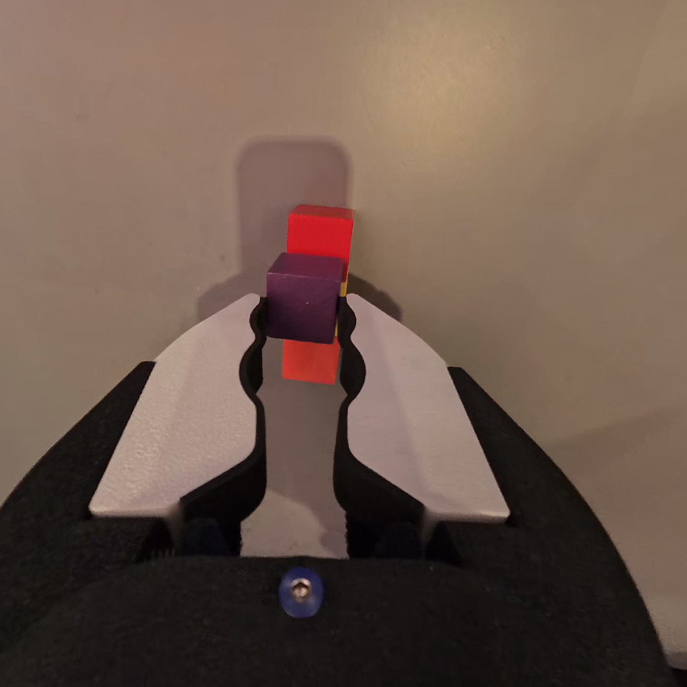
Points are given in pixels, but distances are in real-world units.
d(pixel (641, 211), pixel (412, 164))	92 mm
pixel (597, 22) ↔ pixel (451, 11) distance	49 mm
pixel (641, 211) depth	164 mm
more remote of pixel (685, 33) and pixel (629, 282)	Pixel (629, 282)
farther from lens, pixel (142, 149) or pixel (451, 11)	Pixel (142, 149)
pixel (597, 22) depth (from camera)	135 mm
